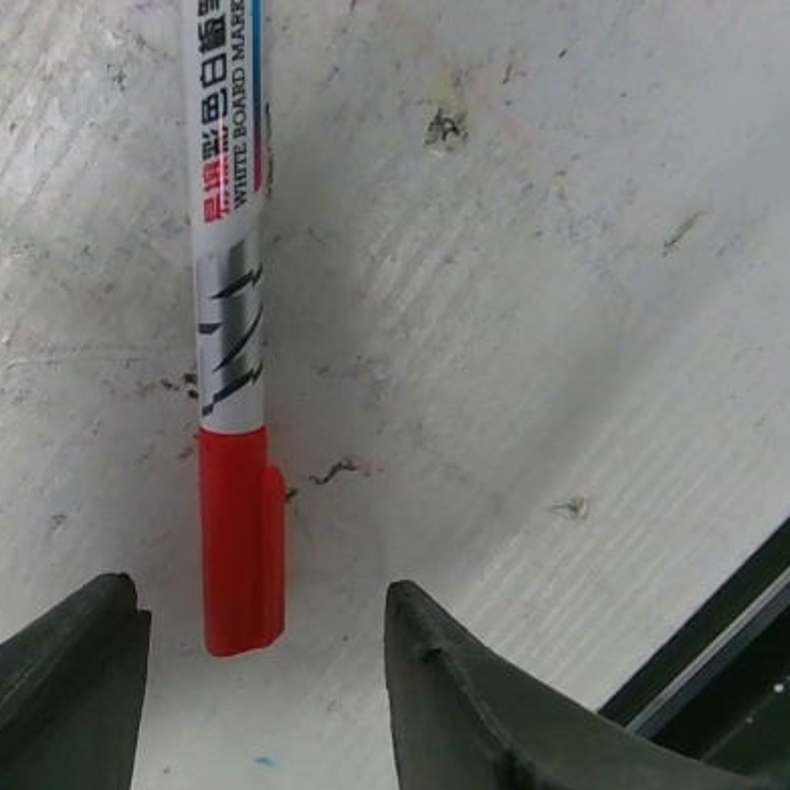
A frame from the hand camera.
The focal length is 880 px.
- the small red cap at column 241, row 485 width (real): 1.3 centimeters.
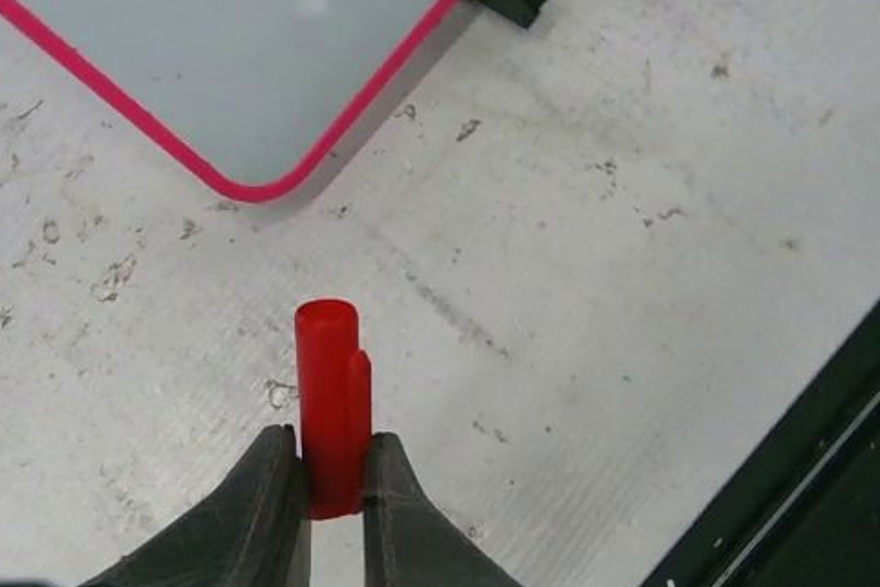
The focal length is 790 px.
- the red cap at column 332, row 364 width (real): 1.2 centimeters.
